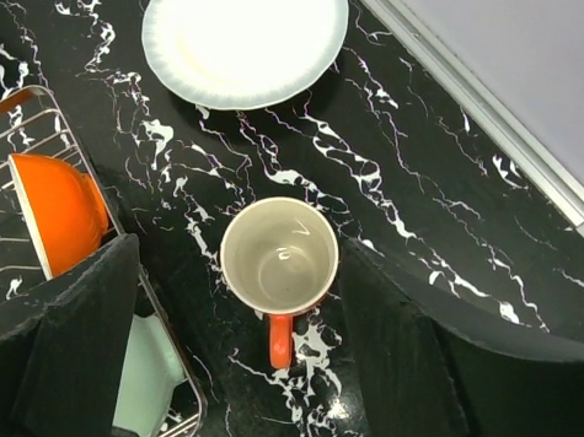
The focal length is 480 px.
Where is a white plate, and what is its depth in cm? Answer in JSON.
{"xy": [244, 26], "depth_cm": 50.8}
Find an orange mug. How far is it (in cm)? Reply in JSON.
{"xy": [279, 247], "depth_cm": 37.7}
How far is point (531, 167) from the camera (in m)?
0.435
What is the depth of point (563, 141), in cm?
44.2
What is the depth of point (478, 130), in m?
0.448
